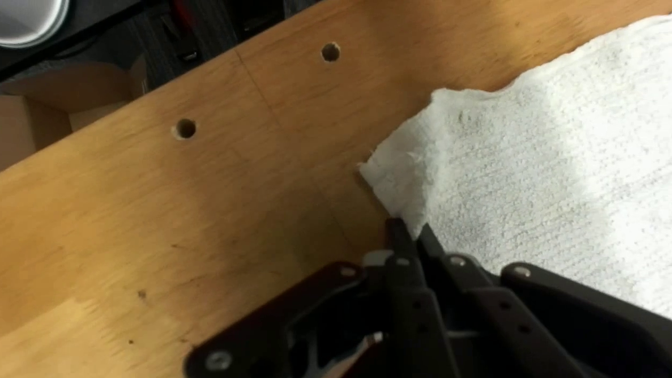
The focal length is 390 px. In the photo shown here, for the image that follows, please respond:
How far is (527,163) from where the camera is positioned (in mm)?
197

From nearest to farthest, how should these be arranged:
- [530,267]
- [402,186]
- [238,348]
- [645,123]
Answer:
1. [238,348]
2. [530,267]
3. [402,186]
4. [645,123]

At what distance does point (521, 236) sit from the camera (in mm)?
195

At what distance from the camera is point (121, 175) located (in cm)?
18.7

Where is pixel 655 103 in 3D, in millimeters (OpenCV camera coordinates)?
(168, -45, 206)

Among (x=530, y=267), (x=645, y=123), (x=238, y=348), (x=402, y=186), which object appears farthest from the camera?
(x=645, y=123)

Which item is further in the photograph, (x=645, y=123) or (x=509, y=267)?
(x=645, y=123)

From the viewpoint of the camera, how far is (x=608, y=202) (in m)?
0.20

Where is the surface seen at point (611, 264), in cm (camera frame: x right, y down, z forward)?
(14.2, 3.9, 20.2)

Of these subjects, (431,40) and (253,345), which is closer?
(253,345)

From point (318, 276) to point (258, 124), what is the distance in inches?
3.94

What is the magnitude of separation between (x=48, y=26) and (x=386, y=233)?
0.32m

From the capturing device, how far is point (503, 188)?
0.640 ft

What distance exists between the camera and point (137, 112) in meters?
0.19

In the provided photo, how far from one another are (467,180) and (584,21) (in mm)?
110

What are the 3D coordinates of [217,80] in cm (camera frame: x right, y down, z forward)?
(-5.8, -5.3, 19.1)

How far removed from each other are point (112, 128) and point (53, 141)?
89.5 cm

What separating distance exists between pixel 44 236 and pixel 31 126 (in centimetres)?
84.2

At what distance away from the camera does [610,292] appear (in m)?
0.20

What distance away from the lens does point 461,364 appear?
0.09m

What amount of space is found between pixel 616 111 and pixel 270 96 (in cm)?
17.8

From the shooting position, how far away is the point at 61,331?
18.3 cm

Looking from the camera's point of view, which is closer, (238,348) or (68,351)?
(238,348)
